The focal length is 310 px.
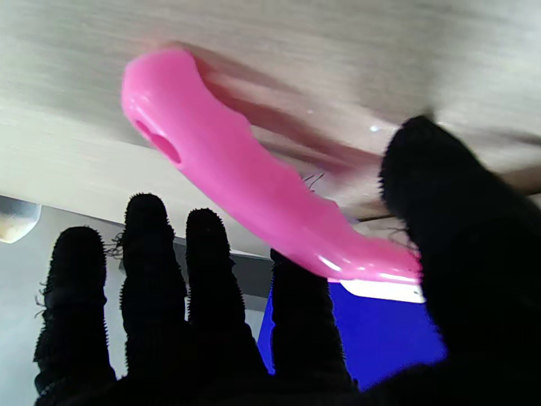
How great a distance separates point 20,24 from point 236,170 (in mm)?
76

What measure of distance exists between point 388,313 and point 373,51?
0.220 m

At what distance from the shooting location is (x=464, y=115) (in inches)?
3.59

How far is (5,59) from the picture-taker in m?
0.099

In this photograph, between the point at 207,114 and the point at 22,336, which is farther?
the point at 22,336

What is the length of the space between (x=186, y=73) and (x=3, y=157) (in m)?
0.209

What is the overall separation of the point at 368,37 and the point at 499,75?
3.2cm

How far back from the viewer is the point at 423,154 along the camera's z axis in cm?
7.5

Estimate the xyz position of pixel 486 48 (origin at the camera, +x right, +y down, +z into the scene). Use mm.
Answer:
(46, -33, 70)

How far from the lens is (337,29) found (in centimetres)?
7.1

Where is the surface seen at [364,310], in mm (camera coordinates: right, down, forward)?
(75, 87, 253)

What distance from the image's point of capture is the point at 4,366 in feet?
1.148

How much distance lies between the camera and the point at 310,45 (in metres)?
0.076

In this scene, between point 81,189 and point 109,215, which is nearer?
point 81,189

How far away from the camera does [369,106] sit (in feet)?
0.307

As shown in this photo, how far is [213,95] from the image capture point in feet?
0.327

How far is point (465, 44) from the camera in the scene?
0.070m

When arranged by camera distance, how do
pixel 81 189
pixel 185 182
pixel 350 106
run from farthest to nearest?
pixel 81 189 → pixel 185 182 → pixel 350 106

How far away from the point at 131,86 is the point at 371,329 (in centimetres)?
23.9

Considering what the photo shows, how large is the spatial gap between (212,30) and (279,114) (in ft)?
0.117

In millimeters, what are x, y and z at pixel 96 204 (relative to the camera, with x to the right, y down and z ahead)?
(-180, 2, 302)

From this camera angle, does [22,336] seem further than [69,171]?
Yes

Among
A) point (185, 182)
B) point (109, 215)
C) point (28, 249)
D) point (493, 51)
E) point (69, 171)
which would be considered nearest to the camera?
point (493, 51)
